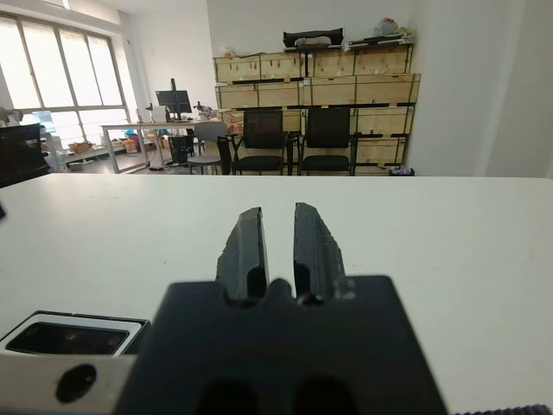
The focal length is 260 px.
### I need to know which of the point at 407,258 and the point at 314,123 is farther from the camera.
point at 314,123

### I need to know which of the point at 225,111 and the point at 61,249 is farther from the camera.
point at 225,111

### I need to know which of the point at 132,28 and the point at 292,140 is farther from the camera.
point at 132,28

### How far is the point at 540,396 from me, looking through this camera? [metres] Just the number.
0.15

